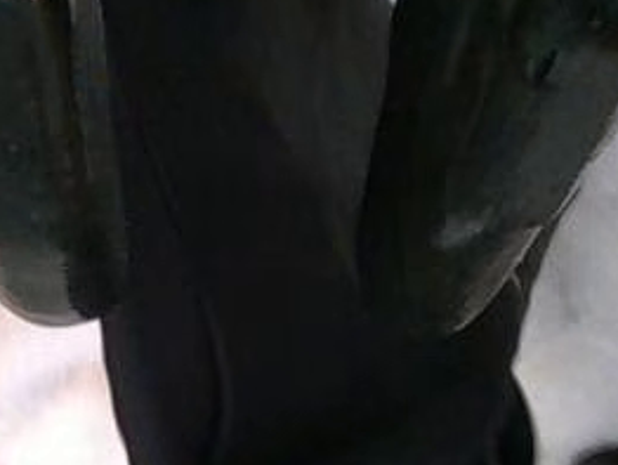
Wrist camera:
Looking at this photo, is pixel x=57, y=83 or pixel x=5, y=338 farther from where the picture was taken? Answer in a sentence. Pixel x=5, y=338, it's more distant.
